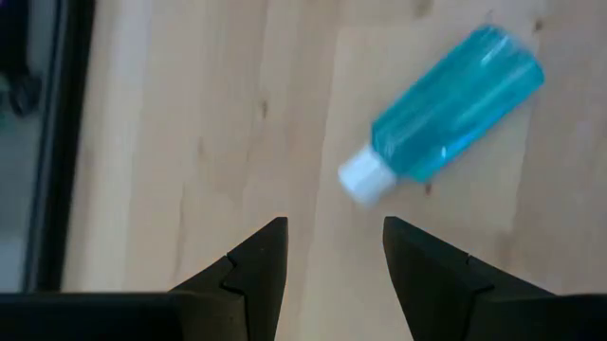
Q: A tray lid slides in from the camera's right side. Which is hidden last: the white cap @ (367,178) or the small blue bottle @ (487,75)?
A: The white cap.
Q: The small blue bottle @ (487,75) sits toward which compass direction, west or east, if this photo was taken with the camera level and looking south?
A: West.
